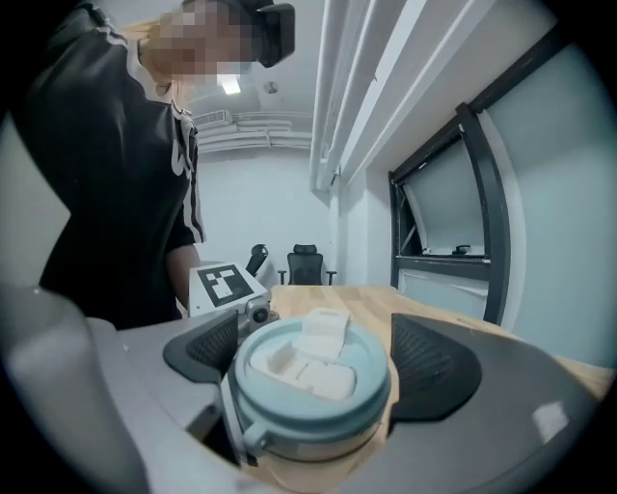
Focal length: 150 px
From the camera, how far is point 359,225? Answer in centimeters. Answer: 150.4
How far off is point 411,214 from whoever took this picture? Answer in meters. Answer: 1.224
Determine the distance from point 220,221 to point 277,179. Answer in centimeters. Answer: 121.3
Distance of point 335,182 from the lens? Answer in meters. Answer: 1.924
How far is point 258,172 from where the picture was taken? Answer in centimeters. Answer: 232.8
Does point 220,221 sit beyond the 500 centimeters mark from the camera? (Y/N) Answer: N
